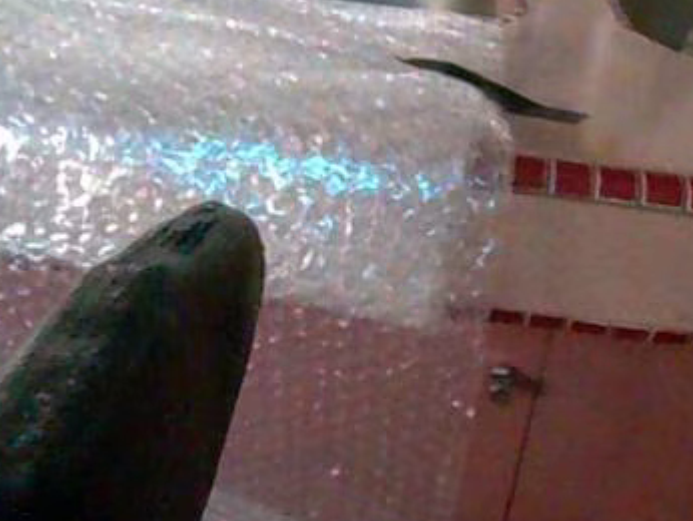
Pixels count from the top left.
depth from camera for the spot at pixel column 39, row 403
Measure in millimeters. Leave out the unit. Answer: 65
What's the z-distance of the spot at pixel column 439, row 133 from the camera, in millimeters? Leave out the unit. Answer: 327
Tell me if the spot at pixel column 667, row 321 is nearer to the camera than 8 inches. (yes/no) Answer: no
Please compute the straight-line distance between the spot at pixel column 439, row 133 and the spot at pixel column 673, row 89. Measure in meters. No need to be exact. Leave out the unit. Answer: 0.17
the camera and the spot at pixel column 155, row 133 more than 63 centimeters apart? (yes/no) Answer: no
